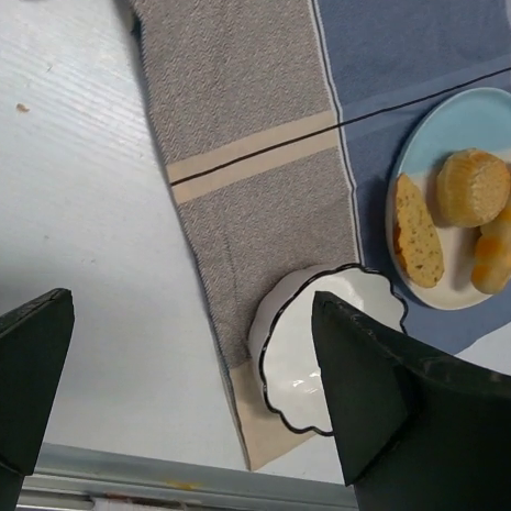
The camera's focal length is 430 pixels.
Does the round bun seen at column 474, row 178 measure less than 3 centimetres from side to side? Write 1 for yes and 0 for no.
0
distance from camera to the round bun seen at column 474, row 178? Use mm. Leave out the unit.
355
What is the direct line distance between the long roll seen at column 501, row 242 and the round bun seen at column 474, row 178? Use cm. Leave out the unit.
7.0
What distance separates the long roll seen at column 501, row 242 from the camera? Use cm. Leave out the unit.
37.9
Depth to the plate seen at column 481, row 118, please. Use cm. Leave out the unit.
39.5
